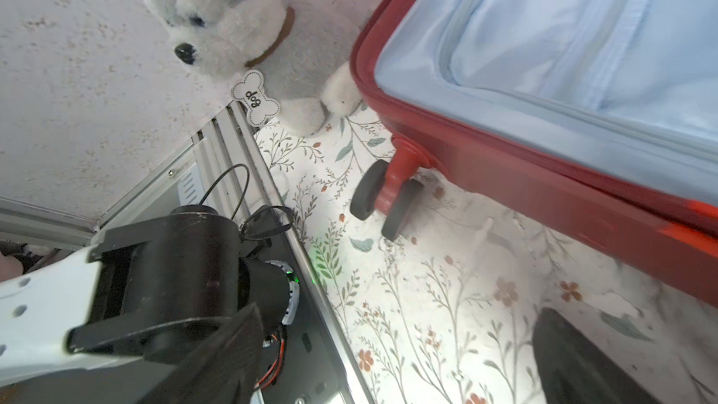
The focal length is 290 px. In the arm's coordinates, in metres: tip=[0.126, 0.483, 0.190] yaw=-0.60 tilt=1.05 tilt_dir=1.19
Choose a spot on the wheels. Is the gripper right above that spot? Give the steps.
Wheels: at (386, 198)
Spot straight below the gripper: (478, 342)
Error right in the image ≈ -0.057 m
Error up in the image ≈ 0.101 m
Image right, in the arm's axes = (cos(yaw), sin(yaw)) = (cos(-0.60), sin(-0.60)) = (0.825, -0.565)
Image up, in the arm's axes = (-sin(yaw), cos(yaw)) = (0.565, 0.825)
Move = error right · image right + error up · image up = -0.057 · (0.825, -0.565) + 0.101 · (0.565, 0.825) = (0.010, 0.116) m
Goal = tip + move = (0.126, 0.483) + (0.010, 0.116) = (0.136, 0.599) m
Length of the move = √(0.010² + 0.116²) = 0.116 m
Lined up (within 0.02 m)? 0.116 ≥ 0.02, so no
